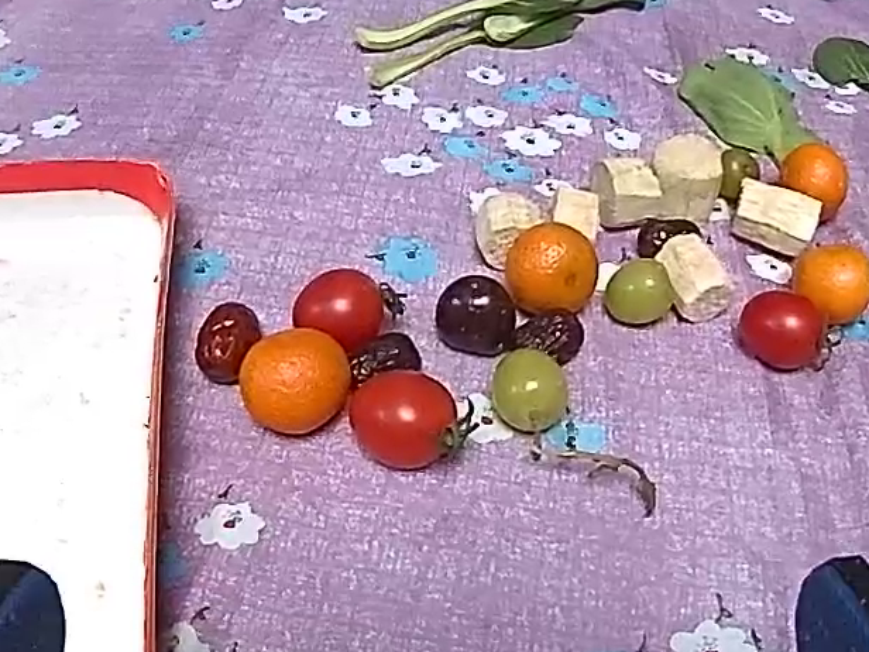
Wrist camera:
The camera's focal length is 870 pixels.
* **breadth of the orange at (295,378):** 36 mm.
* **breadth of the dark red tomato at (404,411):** 33 mm.
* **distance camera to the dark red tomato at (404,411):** 269 mm.
